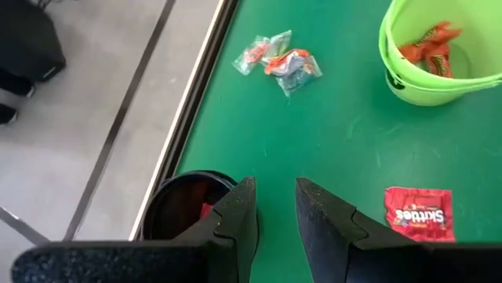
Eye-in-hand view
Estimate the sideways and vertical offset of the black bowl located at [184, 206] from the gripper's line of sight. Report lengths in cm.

Roughly 11.7 cm to the left and 16.8 cm down.

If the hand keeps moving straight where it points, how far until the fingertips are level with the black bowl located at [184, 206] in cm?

About 23.7 cm.

